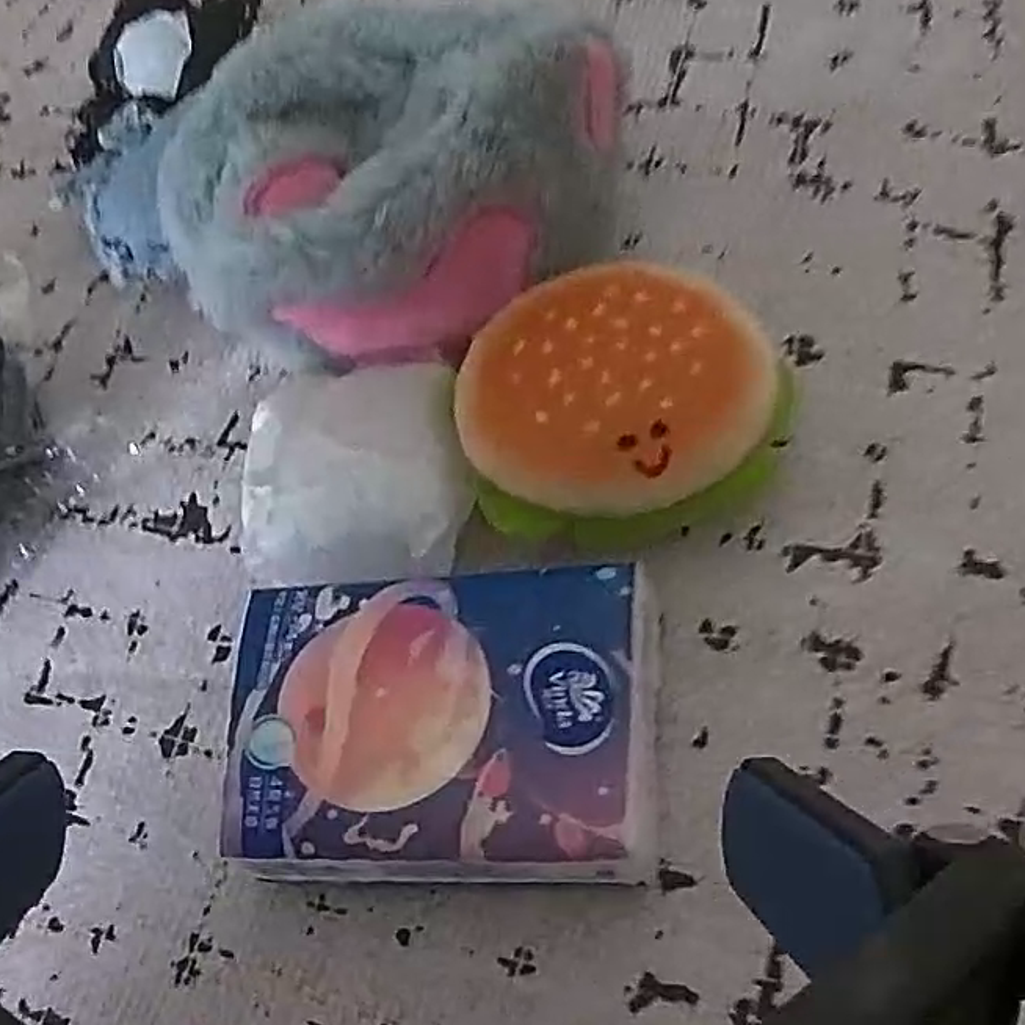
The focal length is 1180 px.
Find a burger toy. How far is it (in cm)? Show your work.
Pixel: (619, 402)
Endpoints: (464, 454), (773, 345)
Size in pixels = √((773 − 464)² + (454 − 345)²) = 328 px
Physical size ≈ 6.0 cm
Depth = focal length × physical size / size in pixels = 1180 × 6.0 / 328 = 21.6 cm
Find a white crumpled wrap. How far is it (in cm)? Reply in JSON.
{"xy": [351, 474], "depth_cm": 21.7}
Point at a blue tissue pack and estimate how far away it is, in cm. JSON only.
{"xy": [441, 715], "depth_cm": 18.8}
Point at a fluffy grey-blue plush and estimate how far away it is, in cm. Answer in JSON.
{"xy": [394, 176], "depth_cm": 20.4}
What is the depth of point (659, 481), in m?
0.197
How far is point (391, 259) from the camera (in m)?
0.205
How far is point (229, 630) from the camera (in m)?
0.240
